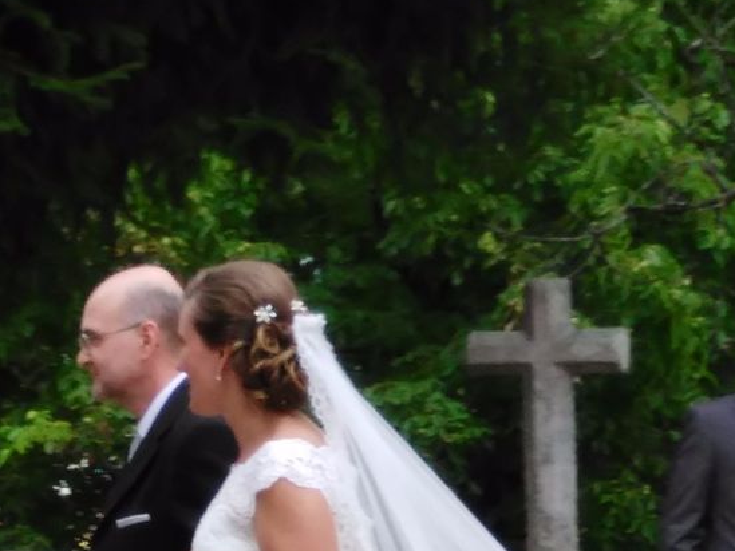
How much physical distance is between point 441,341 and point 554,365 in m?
6.62

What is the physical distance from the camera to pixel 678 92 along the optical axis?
21.6 metres

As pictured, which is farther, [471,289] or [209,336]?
[471,289]

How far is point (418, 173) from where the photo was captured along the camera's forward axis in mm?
13657

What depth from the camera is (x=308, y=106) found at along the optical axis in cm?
1229

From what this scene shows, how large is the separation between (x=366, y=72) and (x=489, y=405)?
35.3ft

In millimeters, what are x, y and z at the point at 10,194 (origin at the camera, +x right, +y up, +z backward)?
(-952, 216, -11945)

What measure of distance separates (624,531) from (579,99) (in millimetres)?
8159

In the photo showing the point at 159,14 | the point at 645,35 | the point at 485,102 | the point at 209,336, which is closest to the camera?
the point at 209,336

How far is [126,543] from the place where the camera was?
916cm

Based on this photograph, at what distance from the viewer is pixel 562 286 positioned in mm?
16376

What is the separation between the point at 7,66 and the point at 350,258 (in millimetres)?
12110

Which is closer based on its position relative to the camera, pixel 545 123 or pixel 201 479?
pixel 201 479

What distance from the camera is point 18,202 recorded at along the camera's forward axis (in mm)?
12164

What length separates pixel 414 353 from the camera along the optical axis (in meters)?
22.4

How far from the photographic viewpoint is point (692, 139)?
20.5 metres

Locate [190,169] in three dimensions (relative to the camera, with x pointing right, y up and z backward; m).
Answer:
(-0.50, 0.30, -12.66)

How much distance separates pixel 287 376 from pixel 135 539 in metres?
1.47

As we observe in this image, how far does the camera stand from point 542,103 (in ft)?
45.0

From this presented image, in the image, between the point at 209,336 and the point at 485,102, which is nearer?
the point at 209,336

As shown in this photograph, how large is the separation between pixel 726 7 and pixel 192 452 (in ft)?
41.5

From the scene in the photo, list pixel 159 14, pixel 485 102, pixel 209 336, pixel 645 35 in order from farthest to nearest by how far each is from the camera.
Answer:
pixel 645 35 → pixel 485 102 → pixel 159 14 → pixel 209 336

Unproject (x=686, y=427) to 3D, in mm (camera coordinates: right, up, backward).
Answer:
(908, -433, -12781)
